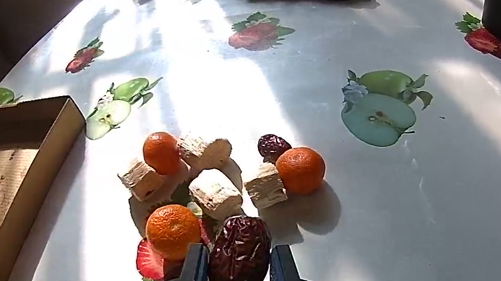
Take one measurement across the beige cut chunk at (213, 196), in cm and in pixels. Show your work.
Actual size ≈ 2.5 cm
Opposite edges: (201, 207), (231, 182)
Size in pixels = √((231 - 201)² + (207 - 182)²) = 39 px
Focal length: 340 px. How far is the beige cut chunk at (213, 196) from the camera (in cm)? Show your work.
Depth = focal length × actual size / size in pixels = 340 × 2.5 / 39 = 21.8 cm
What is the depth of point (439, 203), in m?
0.196
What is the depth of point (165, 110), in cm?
32.4
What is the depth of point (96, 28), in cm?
52.6
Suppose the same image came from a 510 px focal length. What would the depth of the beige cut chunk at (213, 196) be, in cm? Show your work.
Depth = focal length × actual size / size in pixels = 510 × 2.5 / 39 = 32.7 cm
